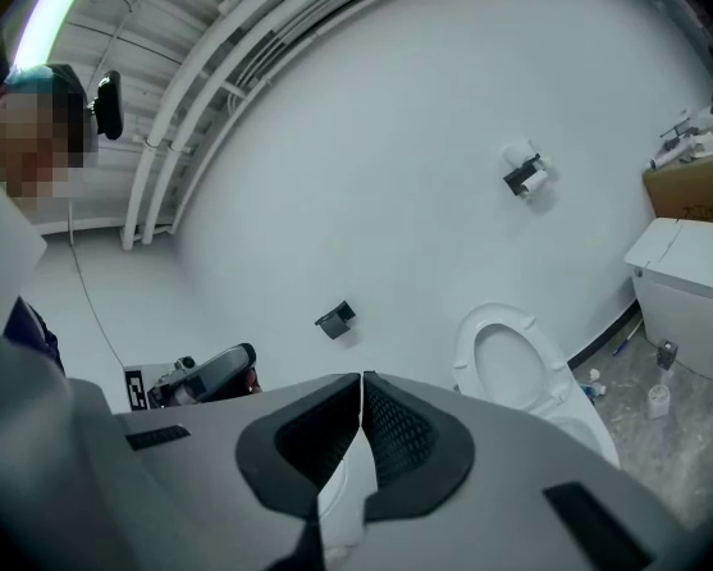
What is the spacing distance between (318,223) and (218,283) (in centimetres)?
102.5

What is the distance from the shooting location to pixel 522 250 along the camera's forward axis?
2.231ft

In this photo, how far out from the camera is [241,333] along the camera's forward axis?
4.557 ft

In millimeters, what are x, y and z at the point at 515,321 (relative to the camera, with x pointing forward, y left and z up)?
(504, -501, -120)

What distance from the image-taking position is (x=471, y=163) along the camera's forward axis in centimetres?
66.7

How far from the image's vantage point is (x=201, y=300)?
1.503 metres

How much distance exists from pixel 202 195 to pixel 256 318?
108.1 centimetres

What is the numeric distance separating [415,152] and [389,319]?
2.623 feet

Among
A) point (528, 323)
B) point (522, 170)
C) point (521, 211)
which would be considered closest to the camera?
point (528, 323)

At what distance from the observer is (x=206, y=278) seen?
140.0cm

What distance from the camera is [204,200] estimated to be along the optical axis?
1.229 meters

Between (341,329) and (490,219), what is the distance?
0.861 meters

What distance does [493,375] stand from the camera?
1.759 feet

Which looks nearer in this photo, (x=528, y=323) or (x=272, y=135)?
(x=528, y=323)

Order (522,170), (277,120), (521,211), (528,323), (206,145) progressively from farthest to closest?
1. (206,145)
2. (277,120)
3. (521,211)
4. (522,170)
5. (528,323)

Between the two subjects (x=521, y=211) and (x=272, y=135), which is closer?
(x=521, y=211)

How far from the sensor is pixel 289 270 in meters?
1.086

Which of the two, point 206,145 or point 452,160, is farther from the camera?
point 206,145

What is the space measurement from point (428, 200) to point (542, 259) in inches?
23.21

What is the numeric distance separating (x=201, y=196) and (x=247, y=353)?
5.674 feet

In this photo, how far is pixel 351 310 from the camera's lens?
1.009m

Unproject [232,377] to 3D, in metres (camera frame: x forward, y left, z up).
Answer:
(0.173, 0.129, -0.096)

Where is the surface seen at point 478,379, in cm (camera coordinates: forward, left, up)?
(55.7, -41.1, -32.4)
